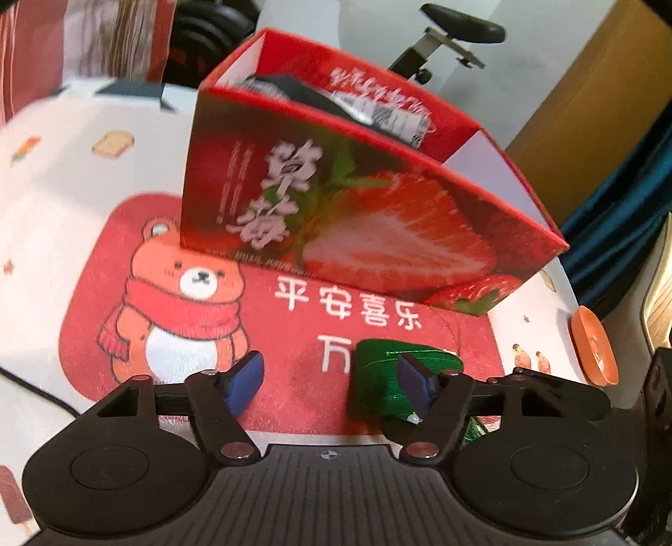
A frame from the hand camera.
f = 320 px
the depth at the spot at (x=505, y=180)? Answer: 30.3 cm
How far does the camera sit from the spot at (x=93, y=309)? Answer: 16.2 cm
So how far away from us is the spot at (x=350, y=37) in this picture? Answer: 83.8 cm
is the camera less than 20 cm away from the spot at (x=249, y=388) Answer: Yep
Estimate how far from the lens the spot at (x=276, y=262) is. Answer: 23.2 cm
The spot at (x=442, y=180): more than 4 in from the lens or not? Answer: Yep
